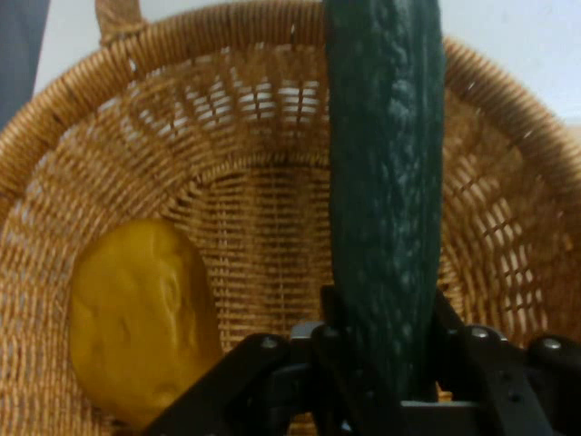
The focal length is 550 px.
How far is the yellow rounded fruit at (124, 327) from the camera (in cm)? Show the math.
Real span ≈ 6.1 cm
Edge pixels: (68, 342), (213, 305)
Apparent span = √((213 − 68)² + (342 − 305)²) = 150 px
Depth = focal length × real span ÷ apparent span = 550 × 6.1 ÷ 150 = 22.4 cm
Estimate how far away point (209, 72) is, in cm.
25.1
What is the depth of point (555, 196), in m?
0.20
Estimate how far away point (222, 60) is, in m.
0.25
